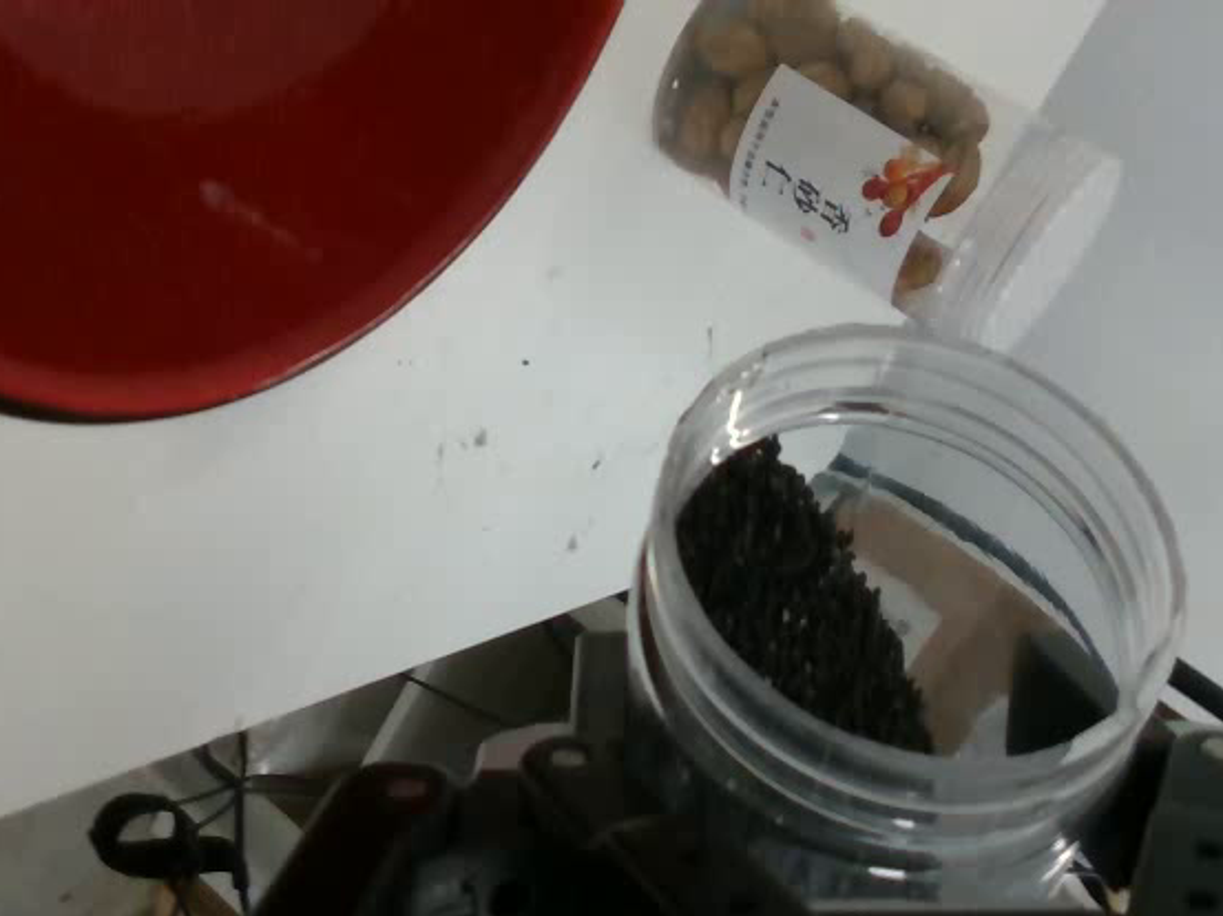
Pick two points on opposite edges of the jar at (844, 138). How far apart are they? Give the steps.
Actual span ≈ 12.9 cm
Edge pixels: (679, 41), (1069, 272)
Apparent span = √((1069 - 679)² + (272 - 41)²) = 453 px
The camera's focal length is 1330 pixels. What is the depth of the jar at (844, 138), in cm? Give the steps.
Depth = focal length · actual span / apparent span = 1330 · 12.9 / 453 = 37.9 cm
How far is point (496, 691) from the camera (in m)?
1.483
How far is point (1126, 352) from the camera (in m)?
1.069
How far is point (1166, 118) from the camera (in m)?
1.025
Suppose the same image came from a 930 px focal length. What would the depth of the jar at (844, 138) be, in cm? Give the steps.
Depth = focal length · actual span / apparent span = 930 · 12.9 / 453 = 26.5 cm
